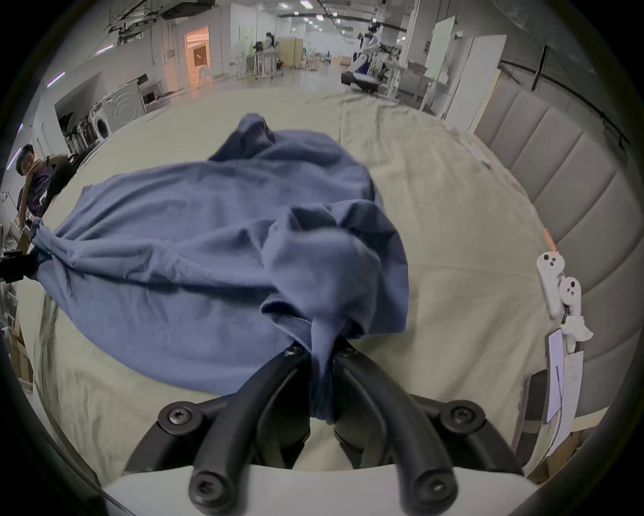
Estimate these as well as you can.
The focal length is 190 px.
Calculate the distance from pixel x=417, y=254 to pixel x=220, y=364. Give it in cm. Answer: Around 20.6 centimeters
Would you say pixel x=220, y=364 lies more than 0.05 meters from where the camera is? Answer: Yep
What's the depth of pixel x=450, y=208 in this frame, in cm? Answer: Around 23.4 centimeters
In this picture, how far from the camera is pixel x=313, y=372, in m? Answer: Around 0.087 meters
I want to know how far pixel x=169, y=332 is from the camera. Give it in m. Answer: Around 0.117 meters
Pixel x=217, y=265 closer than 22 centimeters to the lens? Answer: Yep
